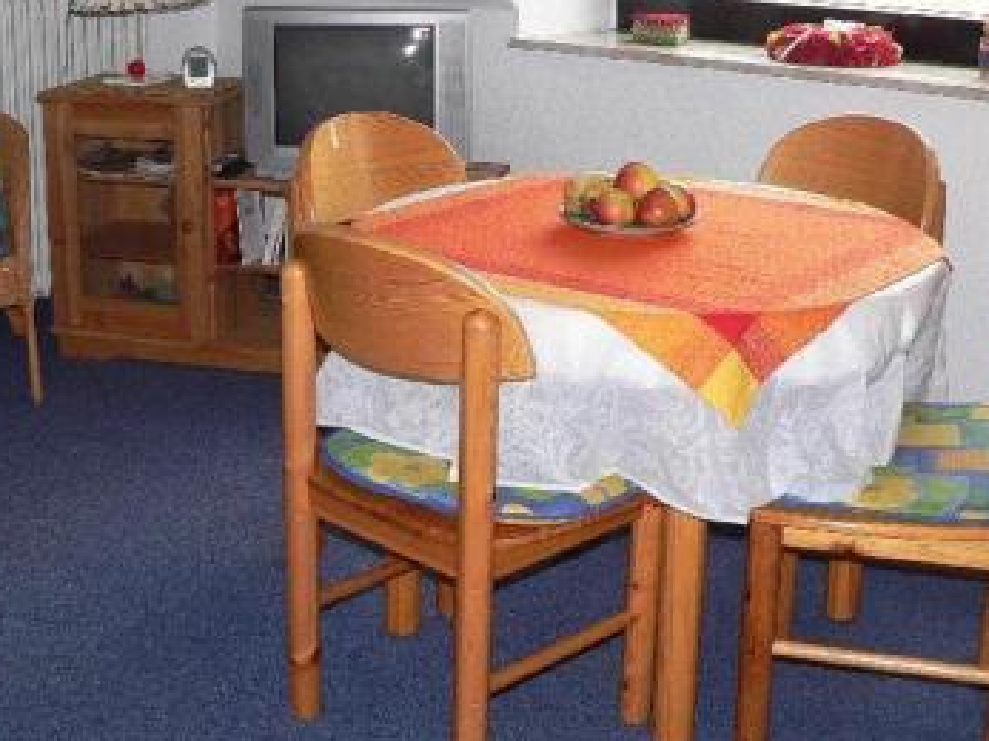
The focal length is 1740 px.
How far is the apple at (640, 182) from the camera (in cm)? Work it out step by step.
Opposite edges: (620, 167), (654, 188)
True size ≈ 7.1 cm
Size in pixels = √((654 - 620)² + (188 - 167)²) = 40 px
Depth = focal length · true size / size in pixels = 1740 · 7.1 / 40 = 308.9 cm
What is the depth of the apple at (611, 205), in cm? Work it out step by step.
Opposite edges: (587, 207), (635, 207)
True size ≈ 8.3 cm
Size in pixels = 635 - 587 = 48 px
Depth = focal length · true size / size in pixels = 1740 · 8.3 / 48 = 300.9 cm
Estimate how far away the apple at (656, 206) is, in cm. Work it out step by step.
Opposite edges: (637, 207), (682, 207)
True size ≈ 7.9 cm
Size in pixels = 682 - 637 = 45 px
Depth = focal length · true size / size in pixels = 1740 · 7.9 / 45 = 305.5 cm
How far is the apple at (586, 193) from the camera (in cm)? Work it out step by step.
Opposite edges: (566, 211), (608, 175)
True size ≈ 9.9 cm
Size in pixels = √((608 - 566)² + (211 - 175)²) = 55 px
Depth = focal length · true size / size in pixels = 1740 · 9.9 / 55 = 313.2 cm
